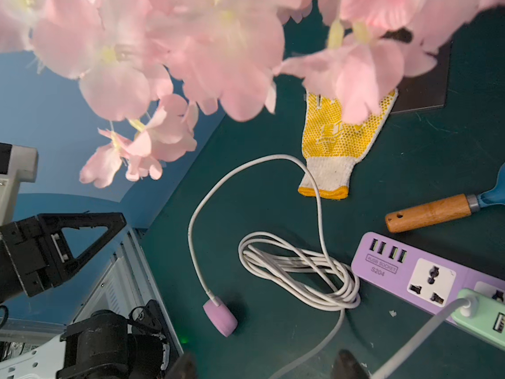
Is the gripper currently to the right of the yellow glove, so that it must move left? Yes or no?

No.

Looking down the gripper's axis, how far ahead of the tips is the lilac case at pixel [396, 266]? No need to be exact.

~7 in.

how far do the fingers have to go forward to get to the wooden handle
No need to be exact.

~8 in.

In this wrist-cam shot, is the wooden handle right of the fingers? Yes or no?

Yes.

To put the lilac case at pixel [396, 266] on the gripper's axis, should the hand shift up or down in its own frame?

Down.

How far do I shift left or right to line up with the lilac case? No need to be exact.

5 in right.

